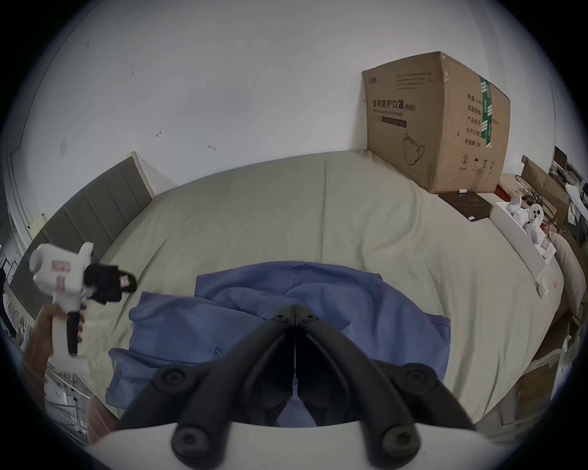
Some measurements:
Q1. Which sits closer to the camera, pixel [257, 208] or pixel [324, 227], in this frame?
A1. pixel [324, 227]

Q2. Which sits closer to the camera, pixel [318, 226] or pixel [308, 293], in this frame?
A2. pixel [308, 293]

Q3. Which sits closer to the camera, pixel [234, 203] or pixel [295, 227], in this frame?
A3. pixel [295, 227]

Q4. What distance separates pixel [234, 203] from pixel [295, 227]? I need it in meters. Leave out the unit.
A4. 0.280

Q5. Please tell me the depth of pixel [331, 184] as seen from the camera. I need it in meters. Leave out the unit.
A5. 0.580

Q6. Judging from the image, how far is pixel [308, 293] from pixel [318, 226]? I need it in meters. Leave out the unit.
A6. 0.199

